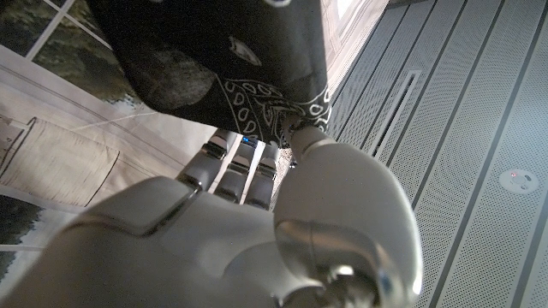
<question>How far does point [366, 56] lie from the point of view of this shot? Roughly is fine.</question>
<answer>166 centimetres</answer>
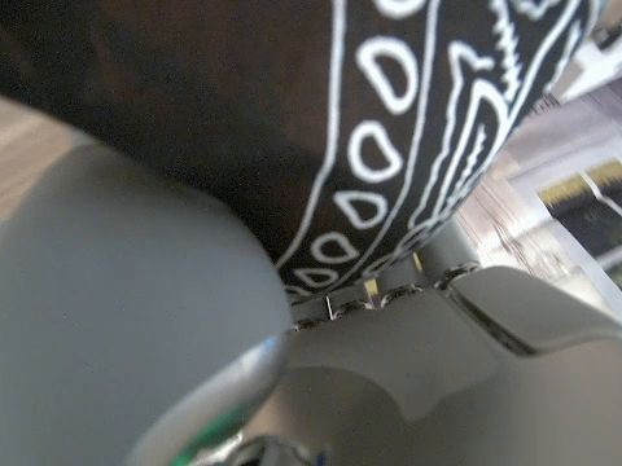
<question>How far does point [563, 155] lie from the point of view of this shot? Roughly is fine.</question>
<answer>47 centimetres</answer>
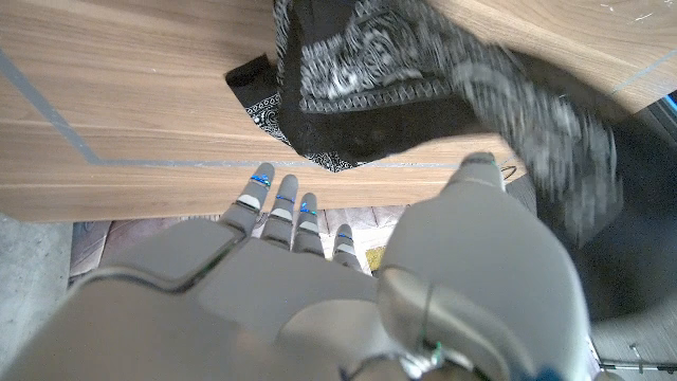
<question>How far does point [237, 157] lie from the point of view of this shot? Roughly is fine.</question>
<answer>48 centimetres</answer>
